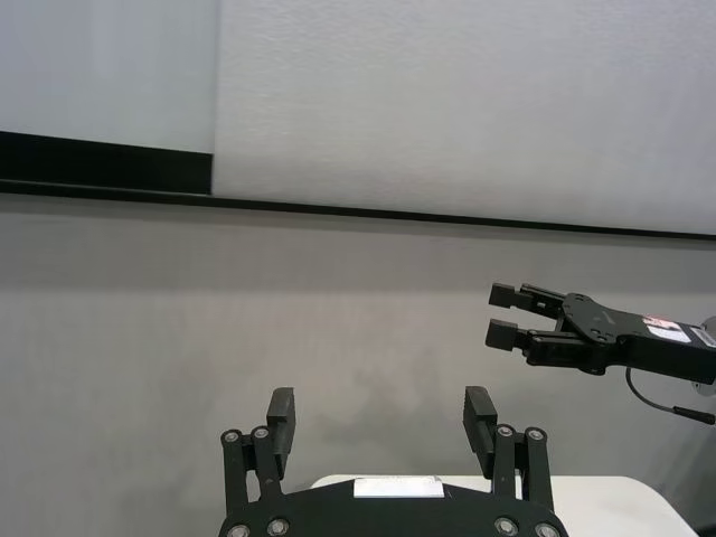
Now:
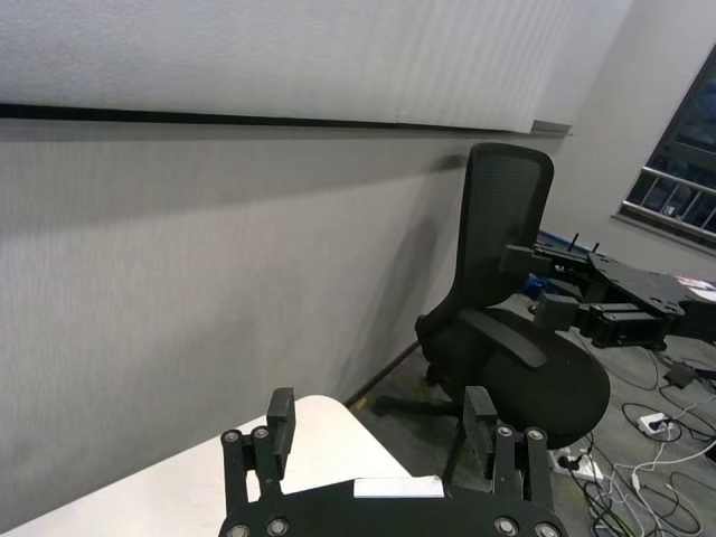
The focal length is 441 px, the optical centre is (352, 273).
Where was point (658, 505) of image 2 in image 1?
out of view
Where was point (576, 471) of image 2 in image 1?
out of view
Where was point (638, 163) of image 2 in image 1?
out of view
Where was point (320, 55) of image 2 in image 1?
[399, 143]
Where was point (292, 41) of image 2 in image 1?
[373, 135]
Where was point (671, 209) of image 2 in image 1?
out of view
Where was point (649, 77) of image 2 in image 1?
out of view
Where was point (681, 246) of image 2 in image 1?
out of view
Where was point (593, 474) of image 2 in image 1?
out of view
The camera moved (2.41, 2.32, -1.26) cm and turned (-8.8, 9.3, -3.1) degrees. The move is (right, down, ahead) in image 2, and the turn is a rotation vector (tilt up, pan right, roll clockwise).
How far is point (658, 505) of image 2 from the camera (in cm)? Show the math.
In image 1: out of view, so can't triangulate
Depth: about 144.1 cm
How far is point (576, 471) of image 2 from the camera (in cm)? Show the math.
In image 1: out of view, so can't triangulate
Depth: about 142.2 cm
